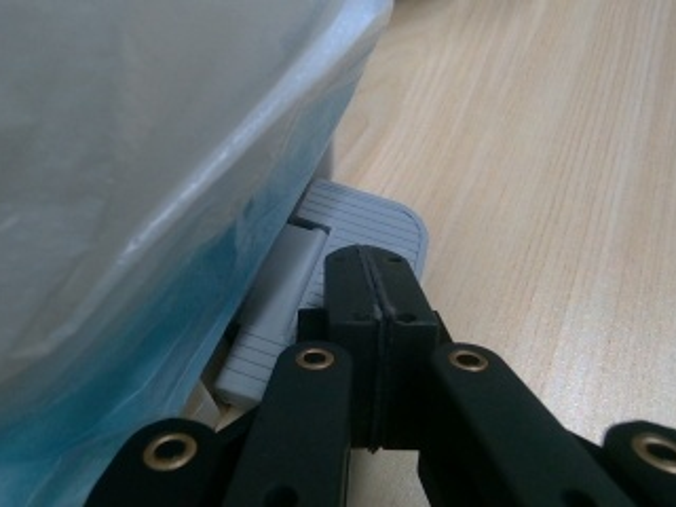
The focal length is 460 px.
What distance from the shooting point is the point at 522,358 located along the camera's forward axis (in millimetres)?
119

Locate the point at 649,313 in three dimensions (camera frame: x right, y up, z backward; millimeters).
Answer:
(83, -16, -125)

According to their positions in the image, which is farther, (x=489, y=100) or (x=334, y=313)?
(x=489, y=100)

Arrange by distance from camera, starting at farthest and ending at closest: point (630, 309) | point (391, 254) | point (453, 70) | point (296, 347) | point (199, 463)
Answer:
point (453, 70)
point (630, 309)
point (391, 254)
point (296, 347)
point (199, 463)

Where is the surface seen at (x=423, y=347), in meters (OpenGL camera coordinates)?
(0.014, -0.015, -0.075)

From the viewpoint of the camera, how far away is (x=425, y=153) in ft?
0.553

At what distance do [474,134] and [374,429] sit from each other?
5.09 inches

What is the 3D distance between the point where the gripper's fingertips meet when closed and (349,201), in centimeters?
3.2

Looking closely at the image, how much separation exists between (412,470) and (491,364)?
0.154 feet

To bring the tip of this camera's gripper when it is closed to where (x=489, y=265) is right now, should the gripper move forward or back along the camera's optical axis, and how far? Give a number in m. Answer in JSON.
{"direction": "forward", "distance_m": 0.023}

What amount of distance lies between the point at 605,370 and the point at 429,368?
0.071 m

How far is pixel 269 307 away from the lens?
106 millimetres

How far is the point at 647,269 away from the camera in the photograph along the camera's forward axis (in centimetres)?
13.3

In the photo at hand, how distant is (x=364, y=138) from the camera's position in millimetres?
176

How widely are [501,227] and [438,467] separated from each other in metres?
0.094

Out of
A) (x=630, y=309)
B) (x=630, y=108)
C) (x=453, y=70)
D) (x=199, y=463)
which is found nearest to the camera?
(x=199, y=463)

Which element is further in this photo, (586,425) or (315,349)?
(586,425)

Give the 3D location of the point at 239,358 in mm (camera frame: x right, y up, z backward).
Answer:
(-20, -21, -93)

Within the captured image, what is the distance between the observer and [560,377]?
0.378ft

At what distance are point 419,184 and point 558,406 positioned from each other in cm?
8.1

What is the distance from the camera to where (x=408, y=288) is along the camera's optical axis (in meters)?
0.086

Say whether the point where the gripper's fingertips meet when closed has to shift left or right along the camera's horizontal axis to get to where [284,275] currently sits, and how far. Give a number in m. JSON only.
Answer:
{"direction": "left", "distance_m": 0.019}

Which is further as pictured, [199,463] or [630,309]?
[630,309]

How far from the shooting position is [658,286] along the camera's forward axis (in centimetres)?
12.9

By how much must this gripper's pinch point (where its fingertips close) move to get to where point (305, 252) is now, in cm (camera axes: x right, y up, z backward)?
(-1.4, 0.8, -1.2)

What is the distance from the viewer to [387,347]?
7.5 cm

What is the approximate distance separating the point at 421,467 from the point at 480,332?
5.6cm
